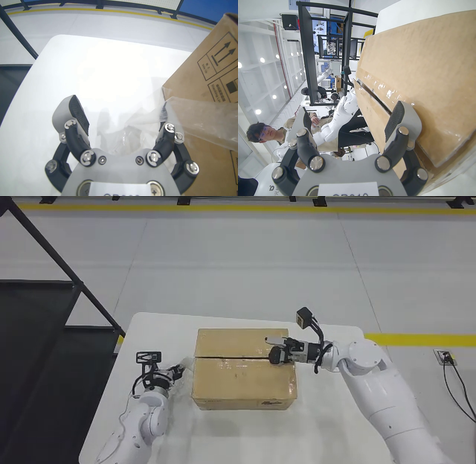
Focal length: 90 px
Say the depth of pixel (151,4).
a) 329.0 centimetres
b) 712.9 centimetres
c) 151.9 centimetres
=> c)
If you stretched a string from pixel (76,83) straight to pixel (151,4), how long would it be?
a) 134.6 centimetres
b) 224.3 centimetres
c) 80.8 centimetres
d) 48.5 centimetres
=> b)
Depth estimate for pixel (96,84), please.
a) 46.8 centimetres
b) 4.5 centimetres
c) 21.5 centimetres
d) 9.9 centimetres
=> c)
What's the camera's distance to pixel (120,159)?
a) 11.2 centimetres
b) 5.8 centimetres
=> b)
